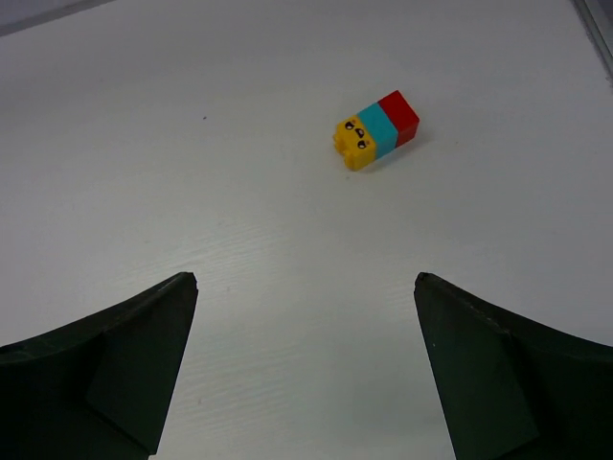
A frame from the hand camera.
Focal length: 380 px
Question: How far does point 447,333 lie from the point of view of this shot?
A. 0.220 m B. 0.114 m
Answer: B. 0.114 m

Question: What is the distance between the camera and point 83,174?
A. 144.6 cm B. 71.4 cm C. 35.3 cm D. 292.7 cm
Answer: C. 35.3 cm

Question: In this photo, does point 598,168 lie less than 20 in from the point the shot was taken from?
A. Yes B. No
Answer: A. Yes

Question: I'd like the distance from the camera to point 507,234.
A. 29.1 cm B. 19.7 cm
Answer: A. 29.1 cm

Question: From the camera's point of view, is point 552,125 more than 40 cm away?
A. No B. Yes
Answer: A. No

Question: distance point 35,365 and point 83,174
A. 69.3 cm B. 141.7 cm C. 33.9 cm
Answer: C. 33.9 cm

